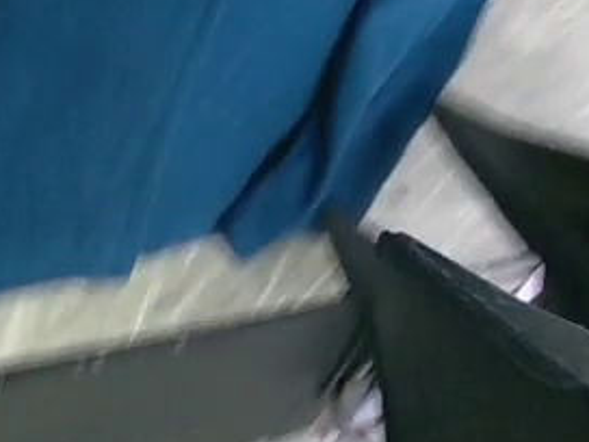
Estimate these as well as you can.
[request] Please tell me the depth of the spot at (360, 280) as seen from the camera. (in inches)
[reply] 13.7 inches
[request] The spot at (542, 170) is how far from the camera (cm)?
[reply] 30.3 centimetres
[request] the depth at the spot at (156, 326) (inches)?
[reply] 13.6 inches
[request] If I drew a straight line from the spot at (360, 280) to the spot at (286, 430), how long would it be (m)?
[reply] 0.276 metres
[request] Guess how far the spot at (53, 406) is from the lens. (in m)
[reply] 0.317 metres
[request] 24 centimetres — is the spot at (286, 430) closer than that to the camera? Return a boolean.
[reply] false
